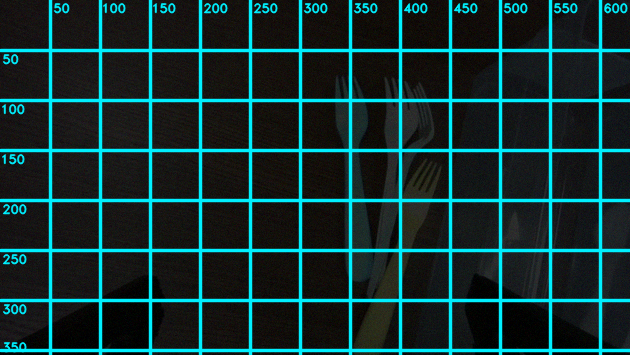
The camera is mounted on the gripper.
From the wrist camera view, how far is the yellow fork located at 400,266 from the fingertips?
around 16.8 cm
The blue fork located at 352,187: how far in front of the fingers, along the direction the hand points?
around 14.6 cm
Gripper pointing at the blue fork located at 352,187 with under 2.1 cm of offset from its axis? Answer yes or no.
no
